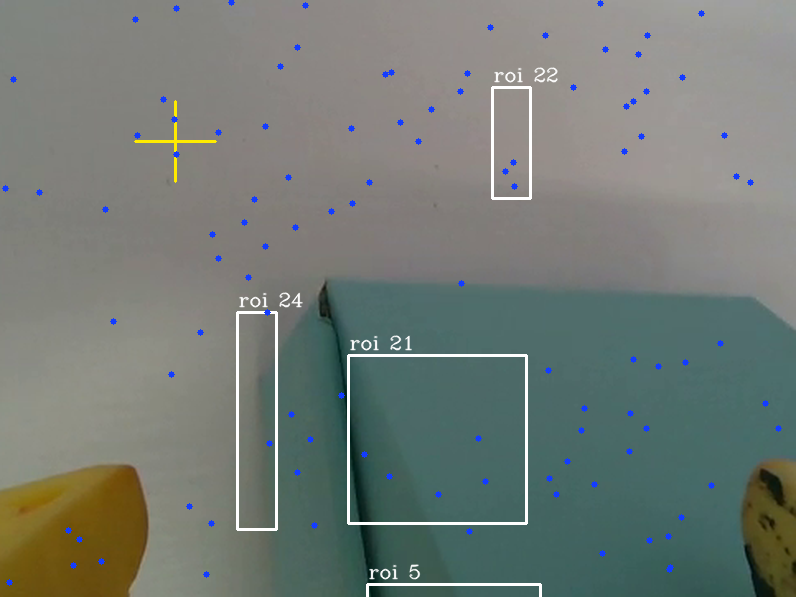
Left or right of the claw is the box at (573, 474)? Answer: right
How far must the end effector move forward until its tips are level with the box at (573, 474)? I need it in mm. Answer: 14
